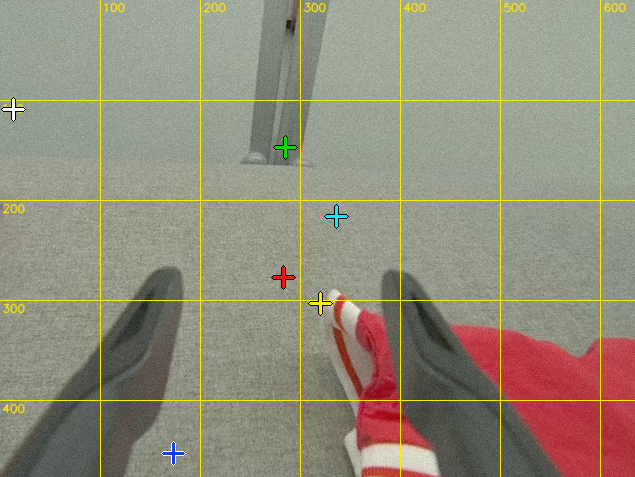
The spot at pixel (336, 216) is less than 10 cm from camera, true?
No.
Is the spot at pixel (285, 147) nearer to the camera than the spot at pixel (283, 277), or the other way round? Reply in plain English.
The spot at pixel (283, 277) is nearer the lens.
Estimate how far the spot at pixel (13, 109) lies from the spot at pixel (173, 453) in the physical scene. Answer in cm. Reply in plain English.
It comes to 60.8 cm.
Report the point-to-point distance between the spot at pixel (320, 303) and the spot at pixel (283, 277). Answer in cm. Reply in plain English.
About 2.7 cm.
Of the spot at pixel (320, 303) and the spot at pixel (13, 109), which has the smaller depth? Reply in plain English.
The spot at pixel (320, 303), it seems.
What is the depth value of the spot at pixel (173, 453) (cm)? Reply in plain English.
About 17.7 cm.
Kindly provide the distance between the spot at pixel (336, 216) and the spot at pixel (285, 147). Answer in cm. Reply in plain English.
The distance is about 42.2 cm.
